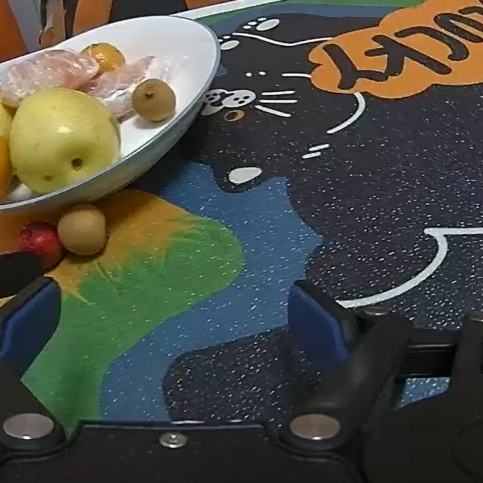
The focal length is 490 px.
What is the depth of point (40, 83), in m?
0.28
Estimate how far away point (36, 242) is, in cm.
24.1
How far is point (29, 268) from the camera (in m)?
0.19
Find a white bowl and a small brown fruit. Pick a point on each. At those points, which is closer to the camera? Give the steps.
White bowl: at (185, 42), depth ≈ 32.4 cm
Small brown fruit: at (153, 98), depth ≈ 29.3 cm
Depths: 29.3 < 32.4
Answer: small brown fruit
